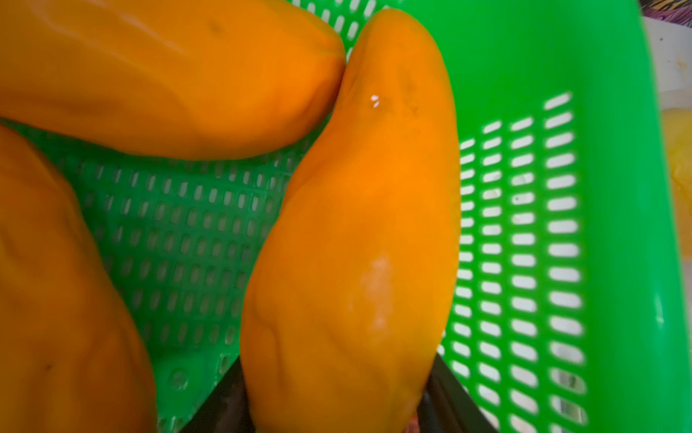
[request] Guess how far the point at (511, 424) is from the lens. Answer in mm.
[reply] 104
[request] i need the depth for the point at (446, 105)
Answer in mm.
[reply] 78
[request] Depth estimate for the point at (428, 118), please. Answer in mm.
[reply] 71
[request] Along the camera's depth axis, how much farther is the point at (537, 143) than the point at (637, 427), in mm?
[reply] 27
